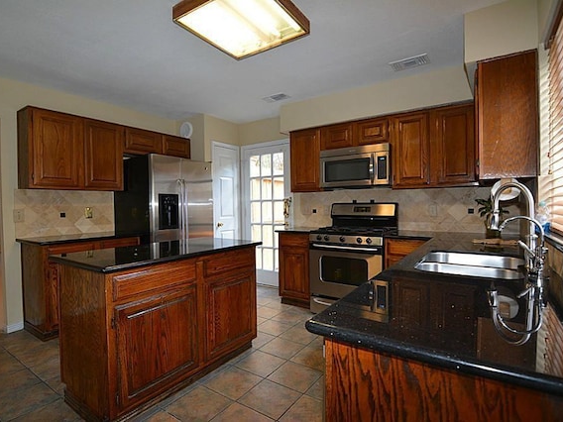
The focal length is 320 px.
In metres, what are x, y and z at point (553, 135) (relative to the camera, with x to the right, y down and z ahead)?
(1.52, -0.43, 1.84)

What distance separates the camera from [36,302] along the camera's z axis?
291 cm

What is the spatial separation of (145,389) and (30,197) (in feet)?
8.39

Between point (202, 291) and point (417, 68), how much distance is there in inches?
111

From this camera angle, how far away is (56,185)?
3101mm

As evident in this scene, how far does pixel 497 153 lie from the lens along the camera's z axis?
2158 millimetres

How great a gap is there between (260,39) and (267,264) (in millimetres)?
3404

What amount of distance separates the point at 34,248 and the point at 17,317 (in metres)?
0.79

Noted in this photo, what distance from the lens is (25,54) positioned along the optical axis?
2586 millimetres

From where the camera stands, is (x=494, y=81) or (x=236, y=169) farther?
(x=236, y=169)

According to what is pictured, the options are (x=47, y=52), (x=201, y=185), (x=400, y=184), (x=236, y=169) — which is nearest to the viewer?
(x=47, y=52)

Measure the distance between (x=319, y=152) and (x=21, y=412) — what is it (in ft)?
11.2

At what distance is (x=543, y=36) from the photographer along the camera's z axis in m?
1.94

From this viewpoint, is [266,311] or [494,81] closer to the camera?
[494,81]

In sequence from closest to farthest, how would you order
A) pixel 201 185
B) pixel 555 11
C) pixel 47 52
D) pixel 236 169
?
pixel 555 11
pixel 47 52
pixel 201 185
pixel 236 169

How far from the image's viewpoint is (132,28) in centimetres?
225

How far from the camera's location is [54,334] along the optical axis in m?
2.86

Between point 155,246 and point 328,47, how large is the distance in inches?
82.7

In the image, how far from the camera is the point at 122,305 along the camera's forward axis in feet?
5.53

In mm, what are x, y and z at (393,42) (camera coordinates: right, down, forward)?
(888, -1349, 2584)

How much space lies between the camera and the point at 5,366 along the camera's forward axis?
7.77 feet

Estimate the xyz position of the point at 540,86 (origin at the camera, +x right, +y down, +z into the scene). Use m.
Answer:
(1.58, -0.76, 2.00)

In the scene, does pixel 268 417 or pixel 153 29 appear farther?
pixel 153 29
